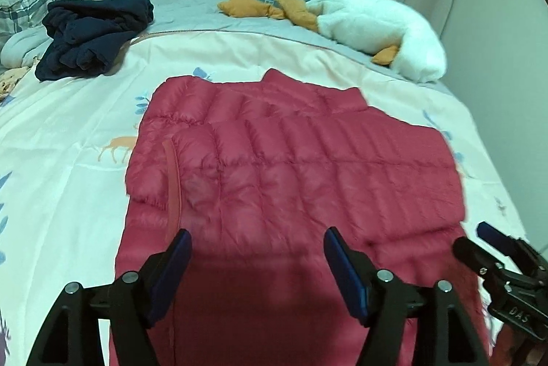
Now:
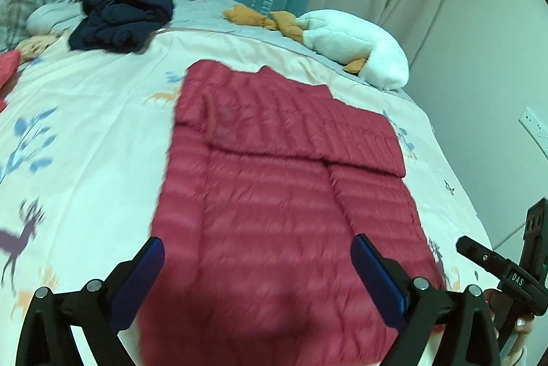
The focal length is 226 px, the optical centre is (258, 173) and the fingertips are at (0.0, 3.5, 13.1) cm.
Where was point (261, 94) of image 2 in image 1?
[261, 132]
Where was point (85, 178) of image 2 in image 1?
[35, 292]
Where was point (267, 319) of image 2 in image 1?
out of view
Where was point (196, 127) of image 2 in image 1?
[160, 205]
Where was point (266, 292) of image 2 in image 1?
out of view
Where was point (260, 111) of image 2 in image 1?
[260, 169]
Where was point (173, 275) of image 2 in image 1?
out of view
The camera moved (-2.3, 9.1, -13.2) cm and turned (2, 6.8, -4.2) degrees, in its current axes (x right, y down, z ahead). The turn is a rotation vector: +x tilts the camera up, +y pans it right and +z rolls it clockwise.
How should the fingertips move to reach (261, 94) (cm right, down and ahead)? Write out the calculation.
In image 1: (261, 132)
Lens distortion: too large to triangulate
Depth by eye ≈ 33.6 cm
Right of the camera ≈ 0.4 cm
Down from the camera ≈ -12.2 cm
Offset = (right, down, depth) - fingertips = (0.4, -12.2, 33.6) - (0.0, 3.5, 13.1) = (0.4, -15.7, 20.5) cm
Between the fingers? no
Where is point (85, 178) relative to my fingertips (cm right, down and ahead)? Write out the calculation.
In image 1: (35, 292)
Lens distortion: too large to triangulate
Depth by eye ≈ 20.7 cm
Right of the camera ≈ -20.3 cm
Down from the camera ≈ 0.7 cm
Offset = (right, down, depth) - fingertips = (-20.3, 0.7, 20.7) - (0.0, 3.5, 13.1) = (-20.3, -2.8, 7.6) cm
Between the fingers? no
